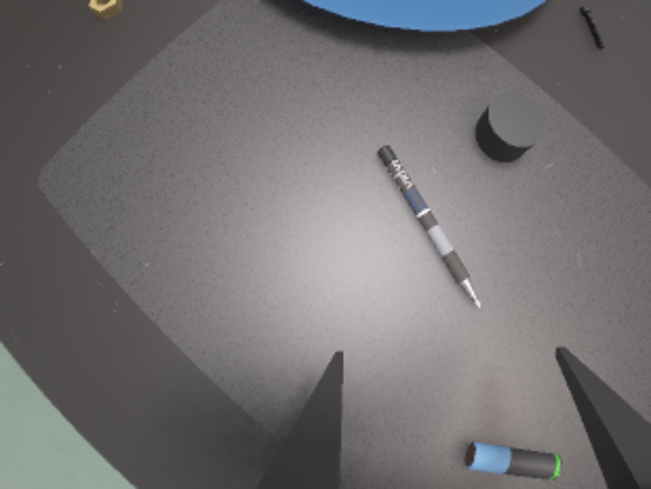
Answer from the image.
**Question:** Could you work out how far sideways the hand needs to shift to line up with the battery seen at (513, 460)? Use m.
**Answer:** right by 0.043 metres

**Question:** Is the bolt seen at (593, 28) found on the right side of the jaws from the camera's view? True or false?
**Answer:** true

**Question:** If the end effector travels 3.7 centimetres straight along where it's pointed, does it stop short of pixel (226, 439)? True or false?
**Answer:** false

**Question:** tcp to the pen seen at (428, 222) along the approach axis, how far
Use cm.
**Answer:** 8.7 centimetres

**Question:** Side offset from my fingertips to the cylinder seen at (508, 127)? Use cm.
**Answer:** right by 4.4 centimetres

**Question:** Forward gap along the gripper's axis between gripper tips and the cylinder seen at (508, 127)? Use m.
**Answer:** 0.105 metres

